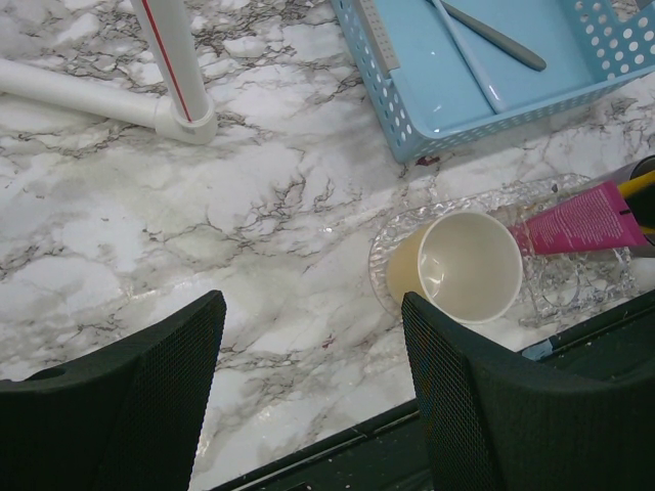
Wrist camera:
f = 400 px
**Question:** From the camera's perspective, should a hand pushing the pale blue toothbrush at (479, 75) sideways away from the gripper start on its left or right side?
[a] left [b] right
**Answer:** a

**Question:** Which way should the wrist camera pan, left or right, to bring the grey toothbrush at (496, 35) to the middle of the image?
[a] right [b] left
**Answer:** a

